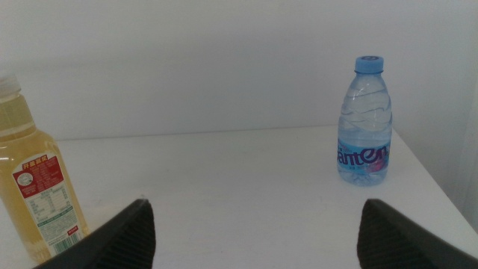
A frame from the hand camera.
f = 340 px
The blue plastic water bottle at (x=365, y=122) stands 6.4 inches high.
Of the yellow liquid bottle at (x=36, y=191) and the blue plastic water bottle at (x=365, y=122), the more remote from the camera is the blue plastic water bottle.
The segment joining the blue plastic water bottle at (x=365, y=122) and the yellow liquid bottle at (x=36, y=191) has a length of 14.4 inches.
